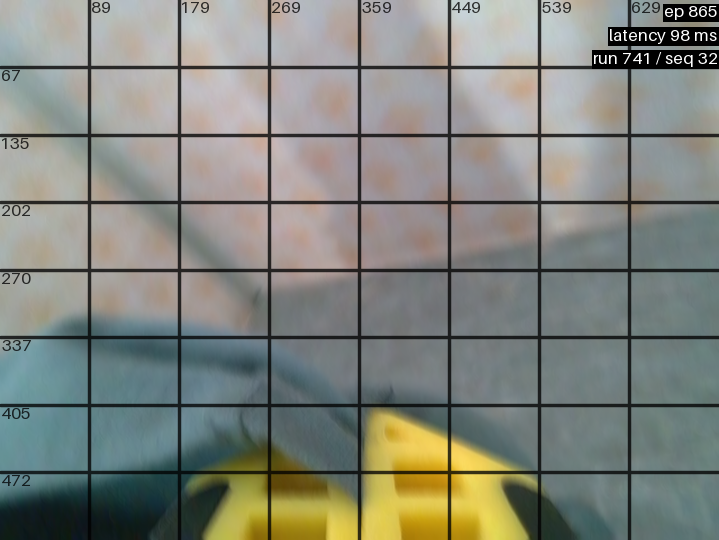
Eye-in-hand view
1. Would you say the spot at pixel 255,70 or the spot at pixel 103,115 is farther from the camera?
spot at pixel 103,115
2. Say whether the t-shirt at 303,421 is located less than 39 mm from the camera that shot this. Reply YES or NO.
NO
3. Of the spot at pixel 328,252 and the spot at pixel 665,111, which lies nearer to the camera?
spot at pixel 665,111
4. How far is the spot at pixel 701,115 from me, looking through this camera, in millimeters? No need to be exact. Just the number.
424
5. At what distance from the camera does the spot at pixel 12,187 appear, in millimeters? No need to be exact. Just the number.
635
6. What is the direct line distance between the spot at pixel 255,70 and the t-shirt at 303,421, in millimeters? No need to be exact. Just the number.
548
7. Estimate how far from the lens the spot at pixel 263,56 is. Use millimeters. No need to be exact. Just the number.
519
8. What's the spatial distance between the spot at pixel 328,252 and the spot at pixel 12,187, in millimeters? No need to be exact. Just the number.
478
